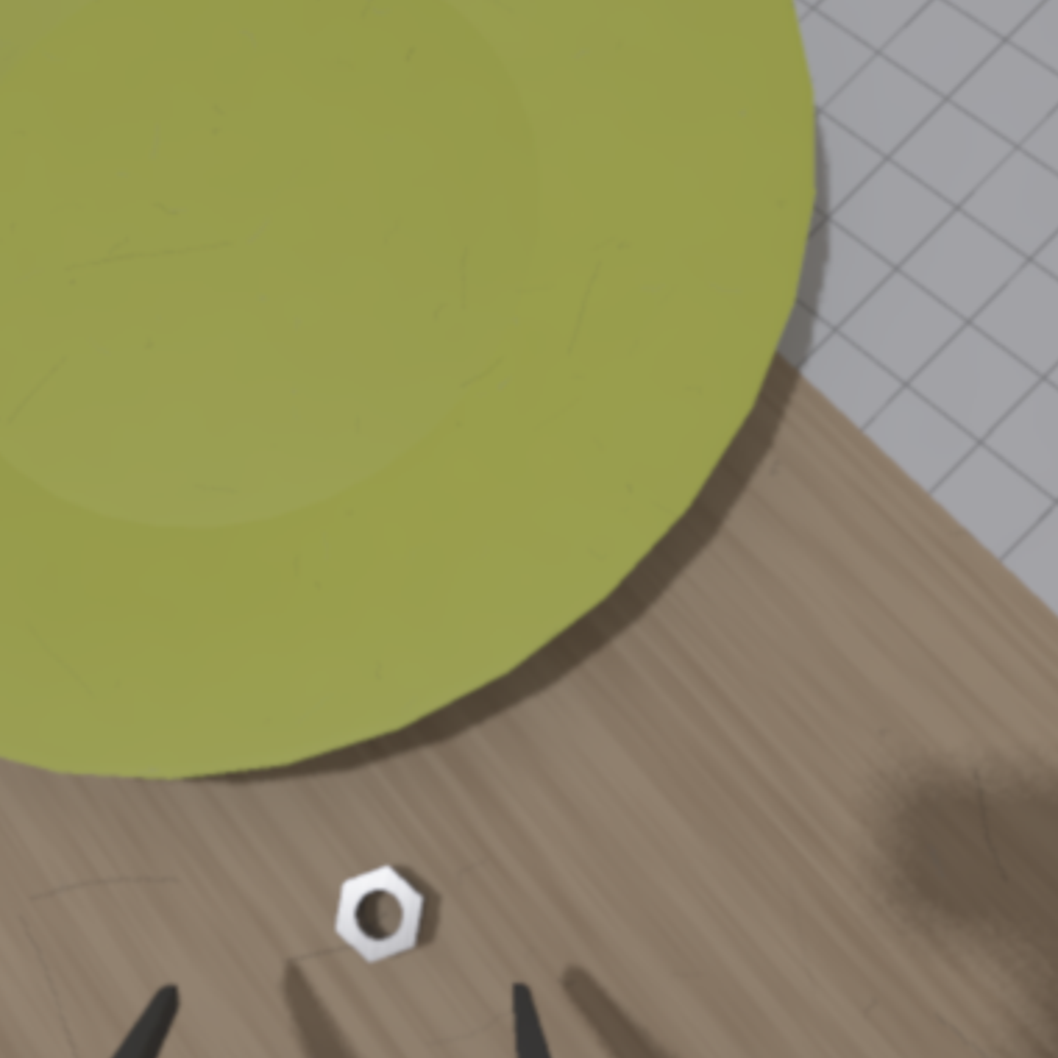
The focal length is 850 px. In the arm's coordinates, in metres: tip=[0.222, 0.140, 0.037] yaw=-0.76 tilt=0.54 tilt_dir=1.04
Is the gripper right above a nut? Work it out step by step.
Nut: at (360, 925)
Going straight down, the gripper lands at: (382, 962)
Error right in the picture ≈ -0.003 m
Error up in the picture ≈ 0.008 m
Picture right, in the arm's axes = (cos(yaw), sin(yaw)) = (cos(-0.76), sin(-0.76)) = (0.725, -0.689)
Picture up, in the arm's axes = (-sin(yaw), cos(yaw)) = (0.689, 0.725)
Move = error right × picture right + error up × picture up = -0.003 × (0.725, -0.689) + 0.008 × (0.689, 0.725) = (0.003, 0.008) m
New position = tip + move = (0.222, 0.140) + (0.003, 0.008) = (0.225, 0.148) m
Length of the move = √(0.003² + 0.008²) = 0.009 m
Lined up (within 0.02 m)? 0.009 < 0.02, so yes
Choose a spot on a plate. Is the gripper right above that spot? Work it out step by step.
Plate: at (221, 332)
Going straight down, the gripper lands at: (382, 962)
Error right in the picture ≈ -0.040 m
Error up in the picture ≈ 0.142 m
Picture right, in the arm's axes = (cos(yaw), sin(yaw)) = (cos(-0.76), sin(-0.76)) = (0.725, -0.689)
Picture up, in the arm's axes = (-sin(yaw), cos(yaw)) = (0.689, 0.725)
Move = error right × picture right + error up × picture up = -0.040 × (0.725, -0.689) + 0.142 × (0.689, 0.725) = (0.069, 0.131) m
New position = tip + move = (0.222, 0.140) + (0.069, 0.131) = (0.291, 0.271) m
Length of the move = √(0.069² + 0.131²) = 0.148 m
Lined up (within 0.02 m)? 0.148 ≥ 0.02, so no
